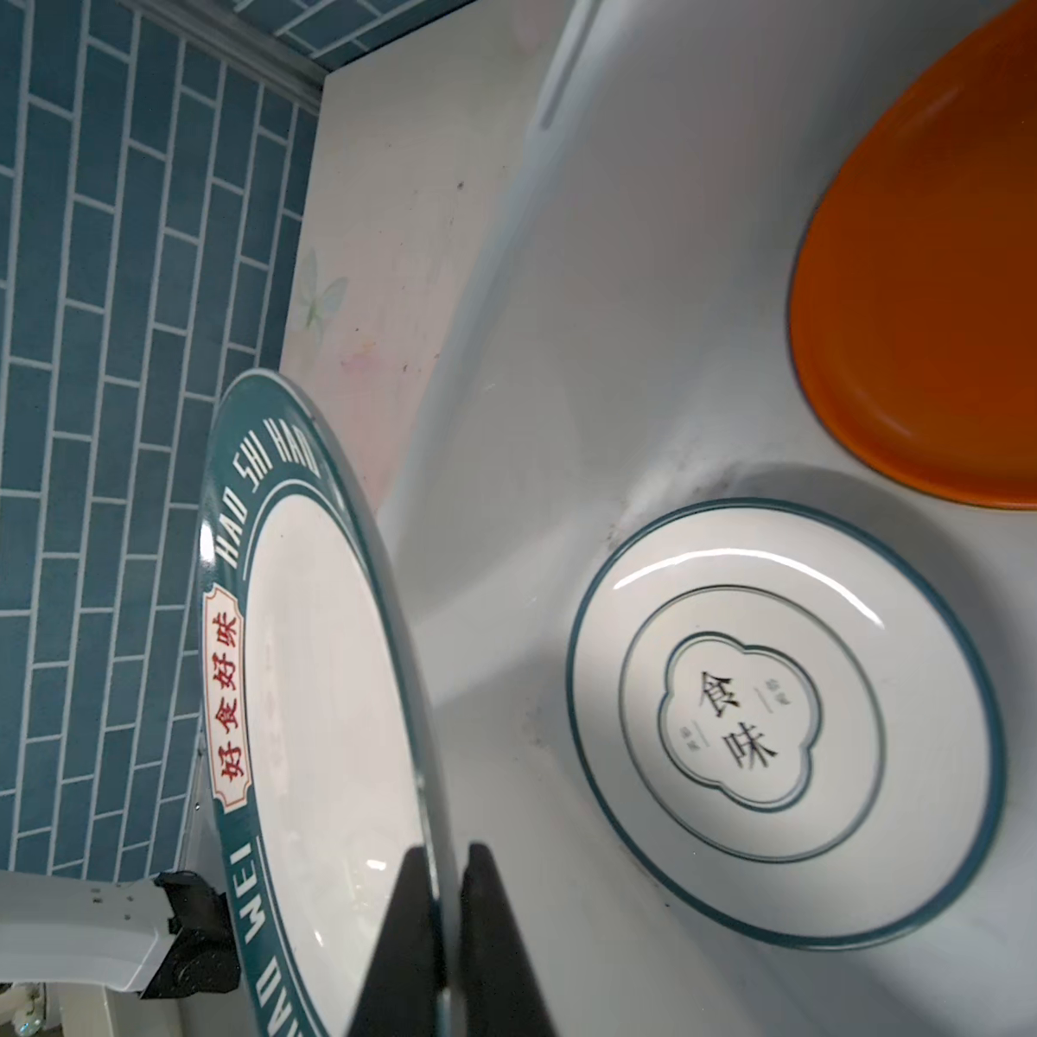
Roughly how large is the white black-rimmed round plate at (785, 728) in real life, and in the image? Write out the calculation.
Physical span: about 18.1 cm
Edges: (633, 849), (938, 599)
Span in pixels = sqrt((938 - 633)^2 + (849 - 599)^2) = 394 px
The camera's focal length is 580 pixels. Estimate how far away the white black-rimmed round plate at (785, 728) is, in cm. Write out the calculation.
Distance = focal length * physical span / span in pixels = 580 * 18.1 / 394 = 26.6 cm
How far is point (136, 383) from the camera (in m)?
0.642
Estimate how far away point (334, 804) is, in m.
0.162
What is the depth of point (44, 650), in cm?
66.5
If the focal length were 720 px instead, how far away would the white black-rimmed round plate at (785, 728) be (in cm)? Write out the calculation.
Distance = focal length * physical span / span in pixels = 720 * 18.1 / 394 = 33.1 cm
